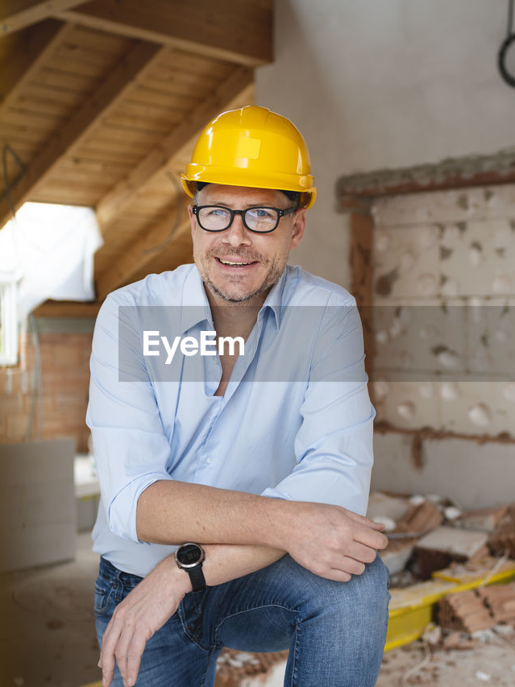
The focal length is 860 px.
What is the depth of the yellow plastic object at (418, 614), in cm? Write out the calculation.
Edge pixels: (436, 579), (385, 650)
Physical size ≈ 33.0 cm
Size in pixels = sqrt((436 - 385)^2 + (650 - 579)^2) = 87 px
Distance from the camera = focal length * physical size / size in pixels = 860 * 33.0 / 87 = 326.2 cm
